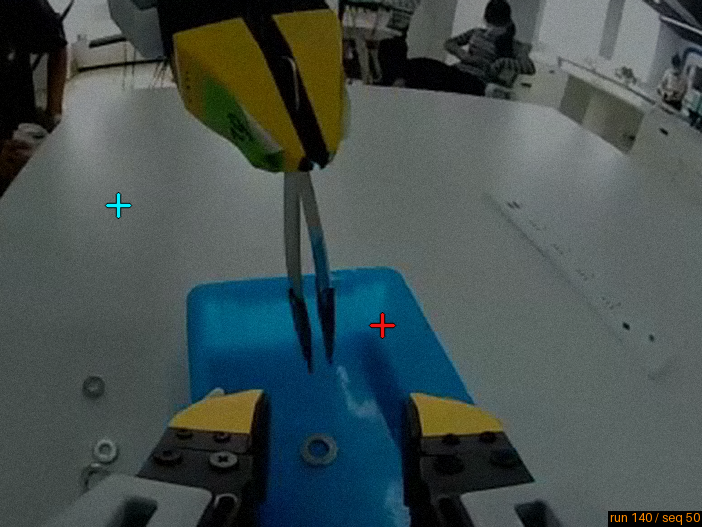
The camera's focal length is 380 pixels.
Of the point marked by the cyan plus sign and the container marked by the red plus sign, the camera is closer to the container marked by the red plus sign.
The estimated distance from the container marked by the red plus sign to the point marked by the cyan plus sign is 277 mm.
